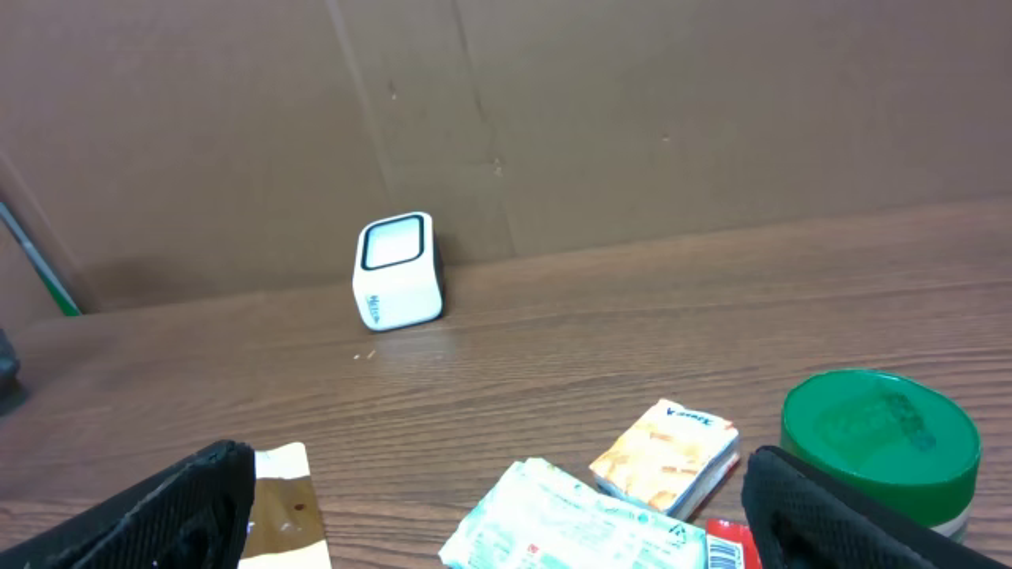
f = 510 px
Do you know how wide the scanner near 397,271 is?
approximately 92mm
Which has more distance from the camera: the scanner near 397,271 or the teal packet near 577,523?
the scanner
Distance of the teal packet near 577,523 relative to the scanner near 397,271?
approximately 344mm
